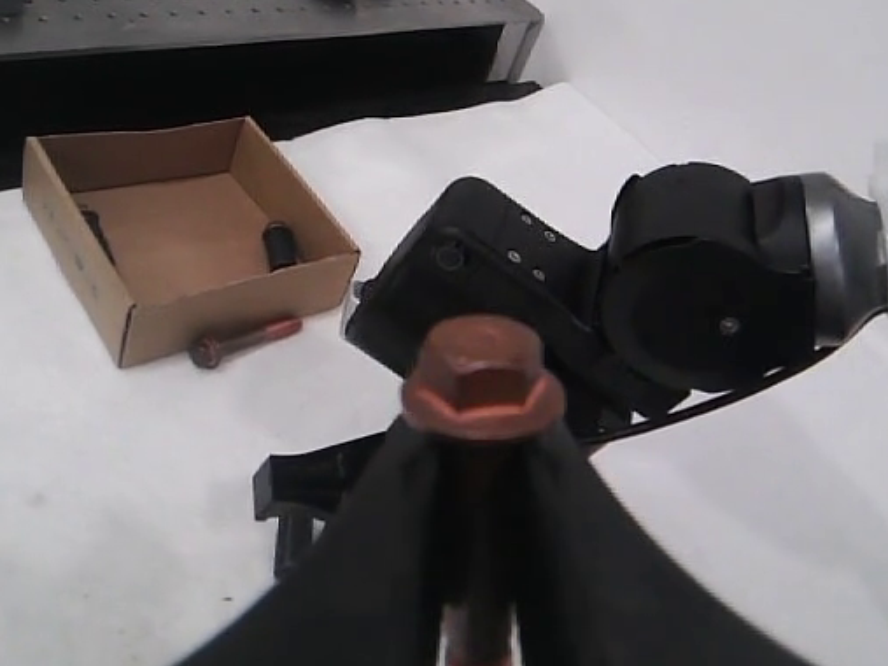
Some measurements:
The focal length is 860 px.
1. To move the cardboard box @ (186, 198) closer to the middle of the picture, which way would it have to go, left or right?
right
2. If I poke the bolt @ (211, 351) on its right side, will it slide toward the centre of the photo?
no
